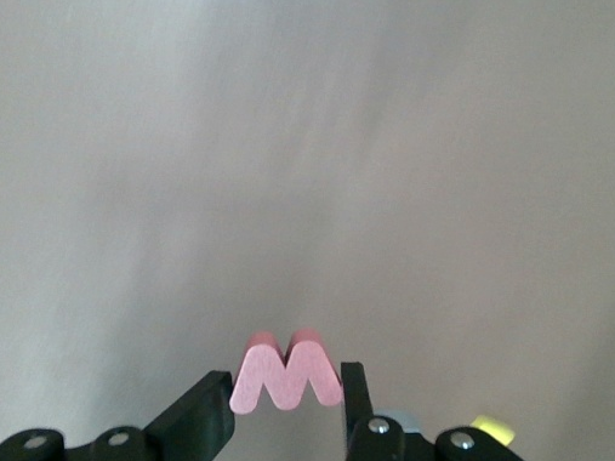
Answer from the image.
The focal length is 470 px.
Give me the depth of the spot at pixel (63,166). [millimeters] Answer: 239
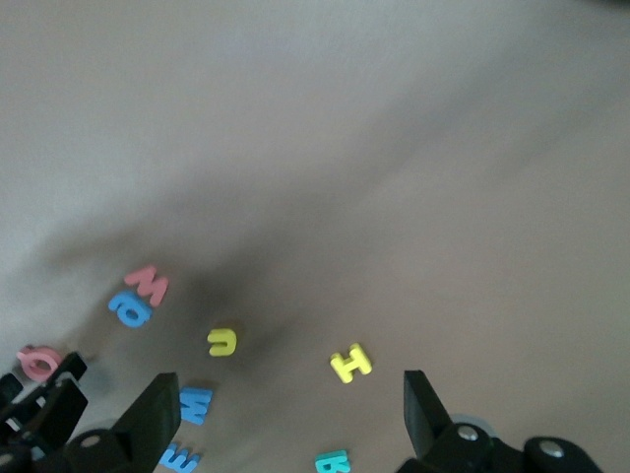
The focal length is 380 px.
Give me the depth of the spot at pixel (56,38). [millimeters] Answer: 260
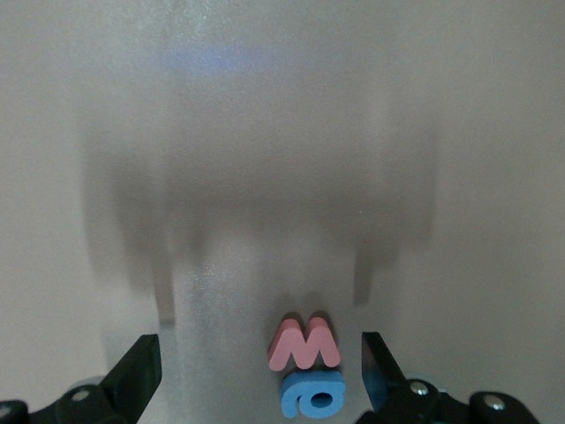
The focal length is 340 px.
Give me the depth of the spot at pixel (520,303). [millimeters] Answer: 183
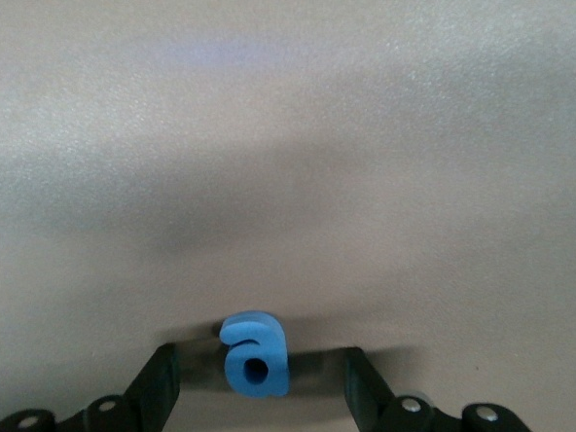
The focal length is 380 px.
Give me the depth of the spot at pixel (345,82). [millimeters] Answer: 123
